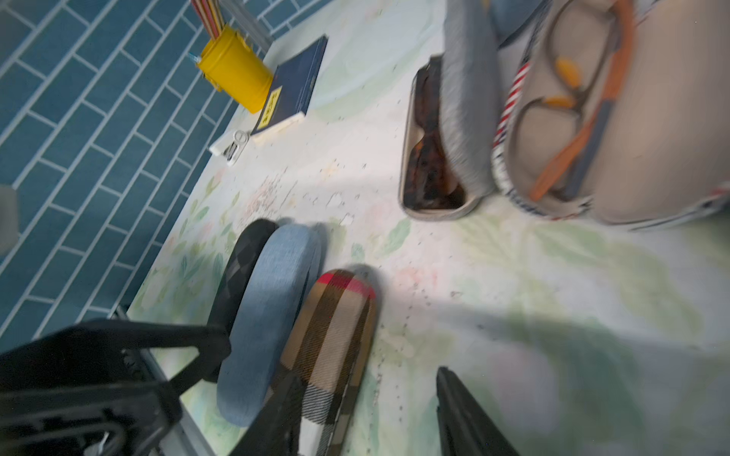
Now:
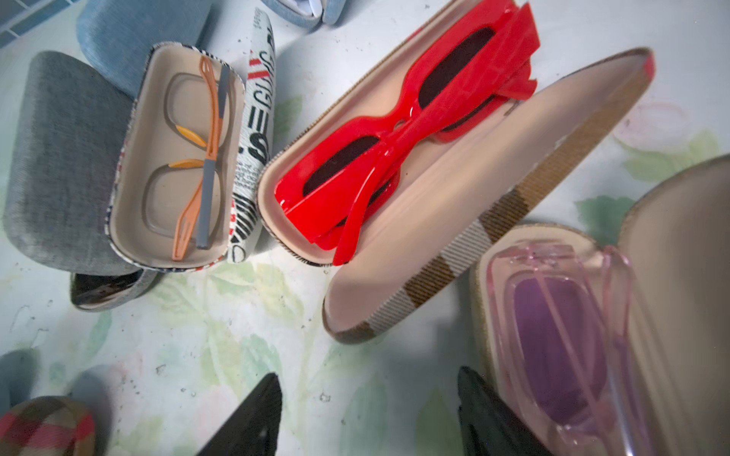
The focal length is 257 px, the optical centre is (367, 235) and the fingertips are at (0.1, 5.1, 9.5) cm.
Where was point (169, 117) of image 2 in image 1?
[552, 48]
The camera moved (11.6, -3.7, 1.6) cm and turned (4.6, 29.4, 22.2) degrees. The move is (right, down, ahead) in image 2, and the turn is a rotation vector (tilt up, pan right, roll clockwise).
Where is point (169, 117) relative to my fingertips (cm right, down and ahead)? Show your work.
In image 1: (552, 48)
Lens distortion: small
With the camera's turn undone = (552, 48) rotated by (-4.6, -29.4, -22.2) degrees = (332, 76)
Parallax in x = 332 − 169 = 163 px
Pixels from centre = 332 − 367 = -35 px
Depth = (focal length × move right − pixels from centre × move ahead) ÷ parallax = (257 × 11.6 − (-35) × 1.6) ÷ 163 = (2981.2 − (-56)) ÷ 163 = 3037.2 ÷ 163 = 18.6 cm
Right of the camera ≈ -14.4 cm
Down from the camera ≈ -8.0 cm
From the fingertips = (right, down, depth) − fingertips = (-14.4, -8.0, 18.6) − (0.1, 5.1, 9.5) = (-14.5, -13.1, 9.1) cm
Would the fingertips close on that exact spot? no
